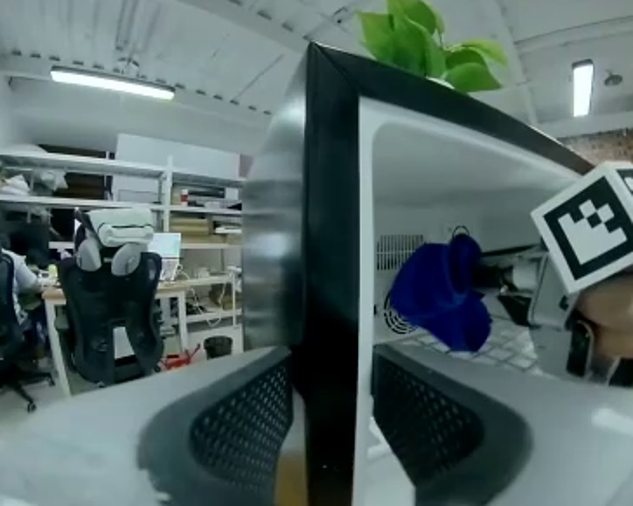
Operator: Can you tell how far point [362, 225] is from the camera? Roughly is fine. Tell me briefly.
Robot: Point [362, 225] lies at roughly 112 mm from the camera.
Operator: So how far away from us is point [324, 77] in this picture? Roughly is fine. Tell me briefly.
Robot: Point [324, 77] has a depth from the camera of 95 mm.
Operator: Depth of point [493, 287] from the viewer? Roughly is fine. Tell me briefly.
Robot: In this image, the depth of point [493, 287] is roughly 213 mm.
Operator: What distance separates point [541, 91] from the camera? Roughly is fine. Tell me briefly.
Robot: In this image, the depth of point [541, 91] is roughly 2150 mm.
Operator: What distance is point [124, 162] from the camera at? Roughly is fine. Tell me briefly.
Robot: Looking through the camera, point [124, 162] is about 2457 mm away.
